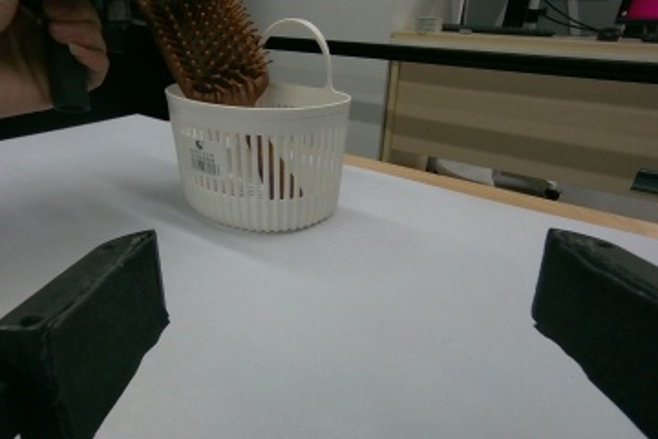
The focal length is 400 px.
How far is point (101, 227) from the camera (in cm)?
32.0
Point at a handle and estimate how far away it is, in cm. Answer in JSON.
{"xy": [329, 83], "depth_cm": 33.6}
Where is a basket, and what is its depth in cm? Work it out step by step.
Location: (258, 152)
Opposite edges: (176, 144), (347, 114)
Apparent size = √((347 − 176)² + (144 − 114)²) = 174 px
True size ≈ 13.6 cm
Depth = focal length × true size ÷ apparent size = 400 × 13.6 ÷ 174 = 31.3 cm
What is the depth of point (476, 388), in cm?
19.1
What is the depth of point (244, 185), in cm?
29.6
